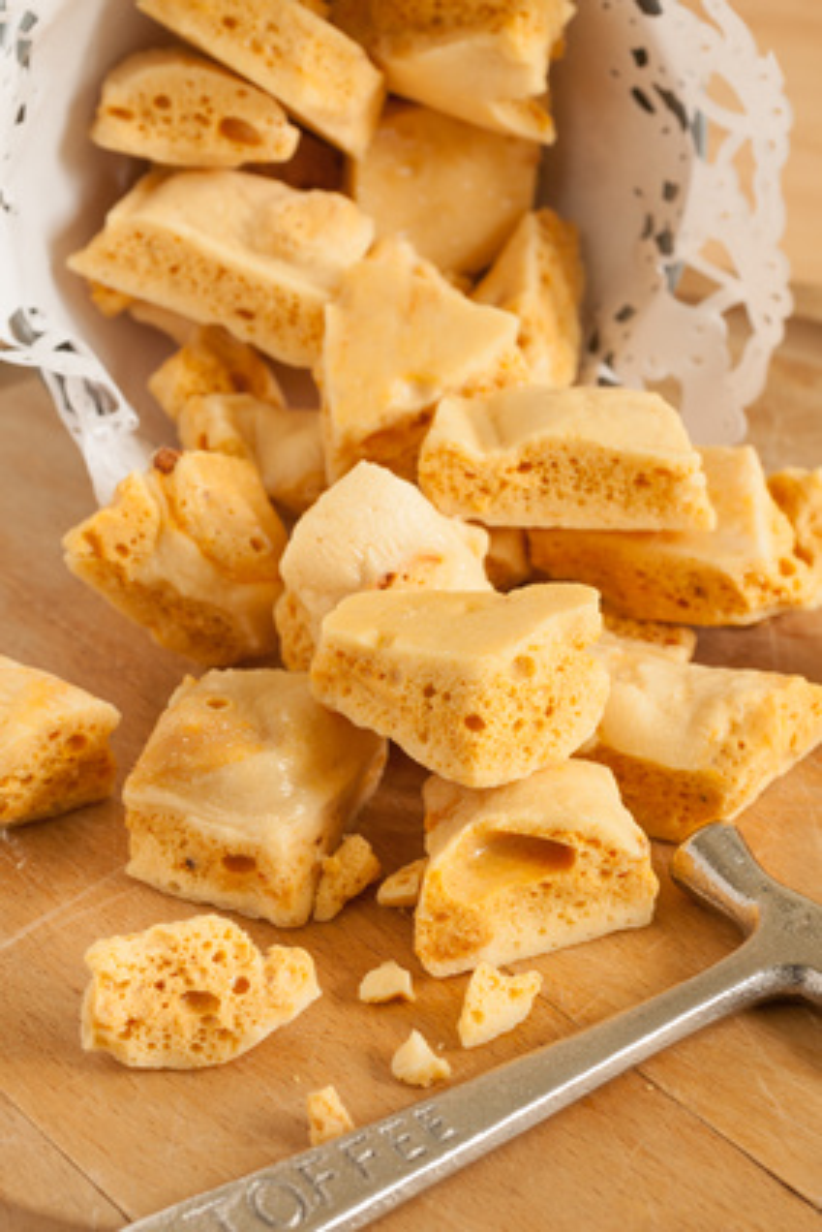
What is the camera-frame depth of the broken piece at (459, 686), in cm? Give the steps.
Opposite edges: (310, 682), (608, 682)
Physical size parallel to the image plane ≈ 5.4 cm
Size in pixels = 608 - 310 = 298 px
Focal length ≈ 2560 px
Depth = focal length × physical size / size in pixels = 2560 × 5.4 / 298 = 46.4 cm
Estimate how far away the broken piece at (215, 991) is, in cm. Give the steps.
Opposite edges: (81, 1019), (316, 969)
Physical size parallel to the image plane ≈ 4.1 cm
Size in pixels = √((316 - 81)² + (1019 - 969)²) = 240 px
Depth = focal length × physical size / size in pixels = 2560 × 4.1 / 240 = 43.7 cm
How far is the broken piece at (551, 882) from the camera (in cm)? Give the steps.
Opposite edges: (419, 888), (659, 886)
Physical size parallel to the image plane ≈ 4.2 cm
Size in pixels = √((659 - 419)² + (888 - 886)²) = 240 px
Depth = focal length × physical size / size in pixels = 2560 × 4.2 / 240 = 44.8 cm
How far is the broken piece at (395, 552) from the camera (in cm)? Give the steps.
Opposite edges: (275, 627), (486, 534)
Physical size parallel to the image plane ≈ 4.6 cm
Size in pixels = √((486 - 275)² + (627 - 534)²) = 231 px
Depth = focal length × physical size / size in pixels = 2560 × 4.6 / 231 = 51.0 cm
